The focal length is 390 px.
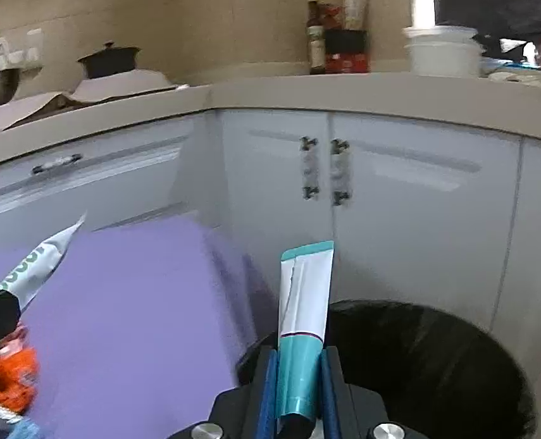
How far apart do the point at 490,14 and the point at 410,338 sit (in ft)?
3.12

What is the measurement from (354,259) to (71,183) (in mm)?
625

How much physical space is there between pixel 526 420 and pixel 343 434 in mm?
259

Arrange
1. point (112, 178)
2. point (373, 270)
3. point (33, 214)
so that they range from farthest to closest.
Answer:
point (112, 178)
point (33, 214)
point (373, 270)

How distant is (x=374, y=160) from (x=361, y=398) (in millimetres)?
557

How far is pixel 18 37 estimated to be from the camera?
974mm

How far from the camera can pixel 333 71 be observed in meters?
1.10

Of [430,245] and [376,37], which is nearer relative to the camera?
[430,245]

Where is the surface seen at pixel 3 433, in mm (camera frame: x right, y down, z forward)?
(-181, 132, 183)

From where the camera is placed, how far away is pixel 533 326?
42.9cm

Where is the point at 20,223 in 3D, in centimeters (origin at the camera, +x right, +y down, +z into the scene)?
(-55.1, -0.6, 73.3)

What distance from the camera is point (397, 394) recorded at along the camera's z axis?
0.39 meters

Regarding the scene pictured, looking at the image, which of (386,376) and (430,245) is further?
(430,245)

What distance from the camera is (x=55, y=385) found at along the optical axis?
23.0cm

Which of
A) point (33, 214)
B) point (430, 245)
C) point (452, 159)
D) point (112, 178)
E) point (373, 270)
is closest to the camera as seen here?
point (452, 159)

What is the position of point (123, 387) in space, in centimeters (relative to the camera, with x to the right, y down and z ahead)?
(-10.0, 10.9, 23.0)

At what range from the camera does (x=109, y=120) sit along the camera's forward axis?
79.8 centimetres

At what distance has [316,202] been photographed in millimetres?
746

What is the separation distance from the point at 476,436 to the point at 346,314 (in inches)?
7.72

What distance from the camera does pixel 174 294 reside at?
13.44 inches

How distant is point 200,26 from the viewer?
113.0cm

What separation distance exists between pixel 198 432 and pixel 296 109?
2.288 feet

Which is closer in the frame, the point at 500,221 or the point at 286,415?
the point at 286,415
